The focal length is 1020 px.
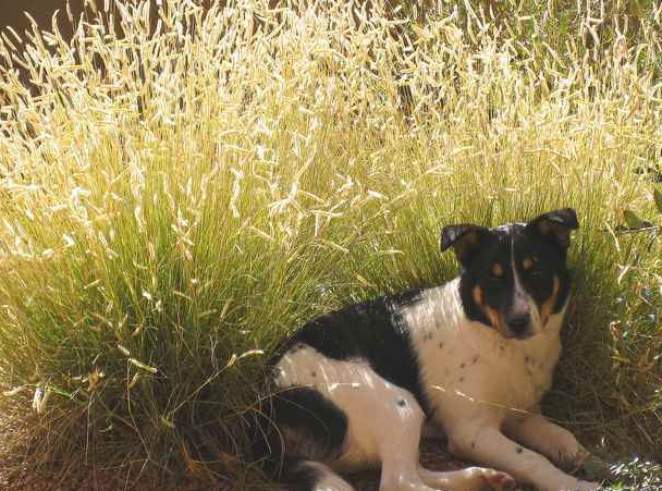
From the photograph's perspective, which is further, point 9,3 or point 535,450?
point 9,3

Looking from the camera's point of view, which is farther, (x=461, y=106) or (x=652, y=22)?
(x=652, y=22)

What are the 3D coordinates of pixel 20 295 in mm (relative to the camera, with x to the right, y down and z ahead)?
(-1055, 170, 3479)

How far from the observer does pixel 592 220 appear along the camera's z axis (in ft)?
13.4

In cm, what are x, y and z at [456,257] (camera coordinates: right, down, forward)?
(47, 4, 381)

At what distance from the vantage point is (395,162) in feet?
14.1

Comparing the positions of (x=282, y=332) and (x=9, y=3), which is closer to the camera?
(x=282, y=332)

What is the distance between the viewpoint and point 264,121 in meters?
3.75

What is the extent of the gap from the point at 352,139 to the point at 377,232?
16.8 inches

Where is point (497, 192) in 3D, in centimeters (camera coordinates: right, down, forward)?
(68, -22, 418)

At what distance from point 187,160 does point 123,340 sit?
67cm

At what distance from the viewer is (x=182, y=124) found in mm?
3909

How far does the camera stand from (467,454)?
3732 mm

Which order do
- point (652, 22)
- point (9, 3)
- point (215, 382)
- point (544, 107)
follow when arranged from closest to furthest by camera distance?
point (215, 382) → point (544, 107) → point (652, 22) → point (9, 3)

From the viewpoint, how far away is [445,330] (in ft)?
12.6

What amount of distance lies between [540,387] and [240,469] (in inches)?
46.5

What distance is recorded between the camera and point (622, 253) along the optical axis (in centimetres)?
394

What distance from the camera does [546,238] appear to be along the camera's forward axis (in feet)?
12.1

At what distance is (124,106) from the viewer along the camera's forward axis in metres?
3.53

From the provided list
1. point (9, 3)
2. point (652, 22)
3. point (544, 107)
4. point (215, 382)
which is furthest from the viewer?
point (9, 3)

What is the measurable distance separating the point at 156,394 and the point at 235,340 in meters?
0.33

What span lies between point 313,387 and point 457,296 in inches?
25.8

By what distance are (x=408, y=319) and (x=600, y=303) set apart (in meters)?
0.77
